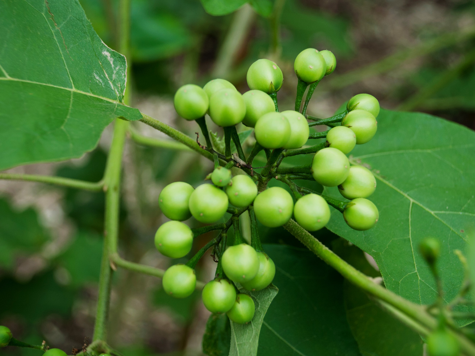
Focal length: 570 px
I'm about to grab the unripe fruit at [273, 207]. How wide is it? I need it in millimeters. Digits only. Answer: 13
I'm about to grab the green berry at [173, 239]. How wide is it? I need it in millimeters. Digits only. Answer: 13
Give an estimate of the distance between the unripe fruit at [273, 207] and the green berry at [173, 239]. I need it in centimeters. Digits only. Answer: 3.7
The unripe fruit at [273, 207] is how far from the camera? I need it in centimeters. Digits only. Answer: 18.6
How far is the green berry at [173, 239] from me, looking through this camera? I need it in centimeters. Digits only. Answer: 19.5
